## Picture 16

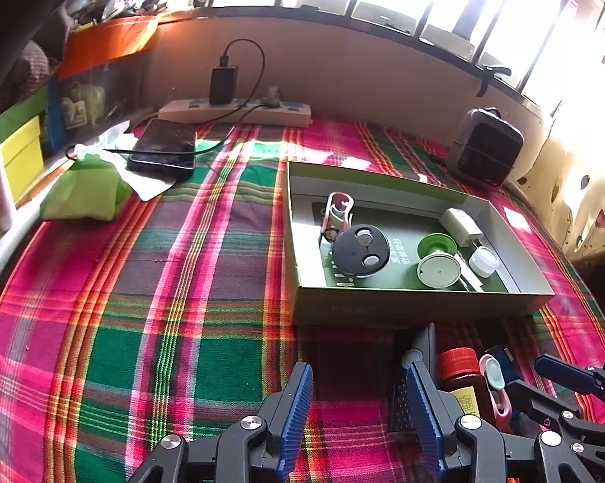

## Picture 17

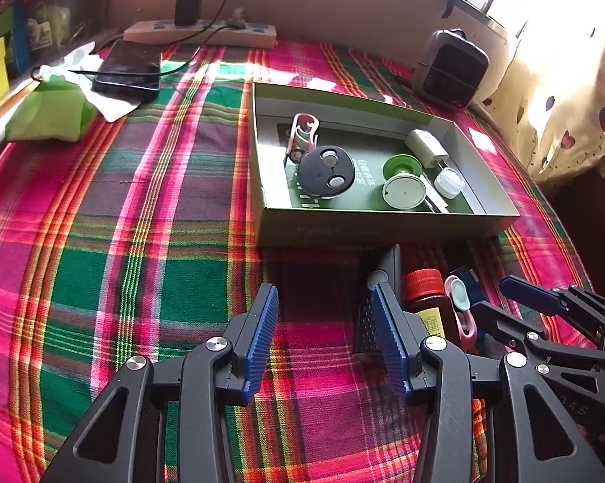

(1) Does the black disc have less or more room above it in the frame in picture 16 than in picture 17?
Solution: more
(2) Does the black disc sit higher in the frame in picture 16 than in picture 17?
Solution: no
